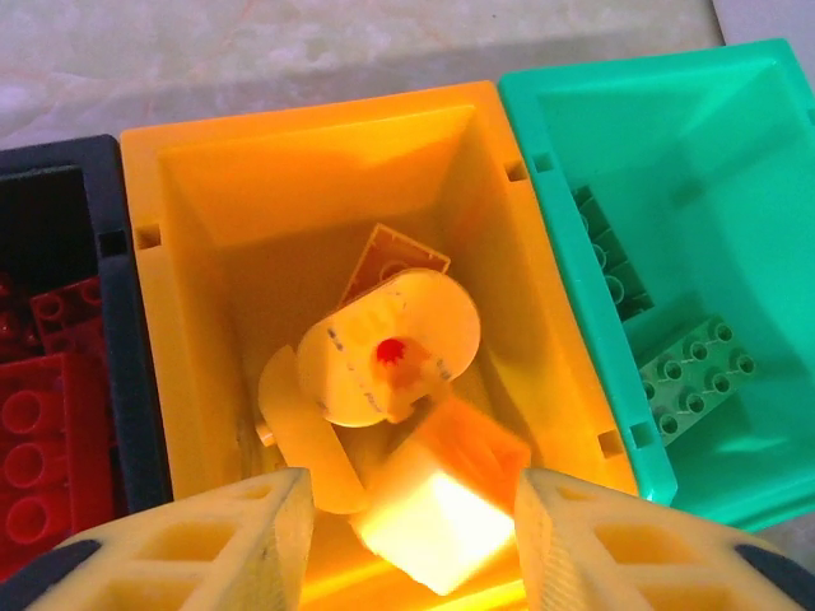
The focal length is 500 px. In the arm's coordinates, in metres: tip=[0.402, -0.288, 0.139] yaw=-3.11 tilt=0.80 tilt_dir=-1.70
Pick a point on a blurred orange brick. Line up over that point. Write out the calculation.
Blurred orange brick: pixel (441, 503)
Spot straight below the gripper: (373, 453)
Offset right in the image ≈ 0.016 m
Offset up in the image ≈ -0.012 m
Image right, in the arm's axes = (cos(yaw), sin(yaw)) = (cos(-3.11), sin(-3.11)) = (-1.000, -0.032)
Image up, in the arm's axes = (-sin(yaw), cos(yaw)) = (0.032, -1.000)
Move = offset right * image right + offset up * image up = 0.016 * (-1.000, -0.032) + (-0.012) * (0.032, -1.000) = (-0.016, 0.011) m
New position = tip + move = (0.402, -0.288) + (-0.016, 0.011) = (0.386, -0.277) m
Length of the move = sqrt((-0.016)^2 + 0.011^2) = 0.019 m
Lined up before moving (within 0.02 m)? 0.019 < 0.02, so yes
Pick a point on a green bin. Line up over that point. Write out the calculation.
Green bin: pixel (712, 167)
Spot straight below the gripper: (373, 453)
Offset right in the image ≈ 0.149 m
Offset up in the image ≈ 0.125 m
Image right, in the arm's axes = (cos(yaw), sin(yaw)) = (cos(-3.11), sin(-3.11)) = (-1.000, -0.032)
Image up, in the arm's axes = (-sin(yaw), cos(yaw)) = (0.032, -1.000)
Move = offset right * image right + offset up * image up = 0.149 * (-1.000, -0.032) + 0.125 * (0.032, -1.000) = (-0.145, -0.130) m
New position = tip + move = (0.402, -0.288) + (-0.145, -0.130) = (0.257, -0.418) m
Length of the move = sqrt((-0.145)^2 + (-0.130)^2) = 0.195 m
Lined up before moving (within 0.02 m)? 0.195 >= 0.02, so no
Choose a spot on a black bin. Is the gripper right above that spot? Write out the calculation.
Black bin: pixel (51, 203)
Spot straight below the gripper: (373, 453)
Offset right in the image ≈ -0.105 m
Offset up in the image ≈ 0.073 m
Image right, in the arm's axes = (cos(yaw), sin(yaw)) = (cos(-3.11), sin(-3.11)) = (-1.000, -0.032)
Image up, in the arm's axes = (-sin(yaw), cos(yaw)) = (0.032, -1.000)
Move = offset right * image right + offset up * image up = -0.105 * (-1.000, -0.032) + 0.073 * (0.032, -1.000) = (0.107, -0.070) m
New position = tip + move = (0.402, -0.288) + (0.107, -0.070) = (0.509, -0.358) m
Length of the move = sqrt(0.107^2 + (-0.070)^2) = 0.128 m
Lined up (within 0.02 m)? 0.128 >= 0.02, so no
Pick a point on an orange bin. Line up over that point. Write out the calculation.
Orange bin: pixel (306, 121)
Spot straight below the gripper: (373, 453)
Offset right in the image ≈ -0.028 m
Offset up in the image ≈ 0.100 m
Image right, in the arm's axes = (cos(yaw), sin(yaw)) = (cos(-3.11), sin(-3.11)) = (-1.000, -0.032)
Image up, in the arm's axes = (-sin(yaw), cos(yaw)) = (0.032, -1.000)
Move = offset right * image right + offset up * image up = -0.028 * (-1.000, -0.032) + 0.100 * (0.032, -1.000) = (0.031, -0.099) m
New position = tip + move = (0.402, -0.288) + (0.031, -0.099) = (0.433, -0.387) m
Length of the move = sqrt(0.031^2 + (-0.099)^2) = 0.104 m
Lined up before moving (within 0.02 m)? 0.104 >= 0.02, so no
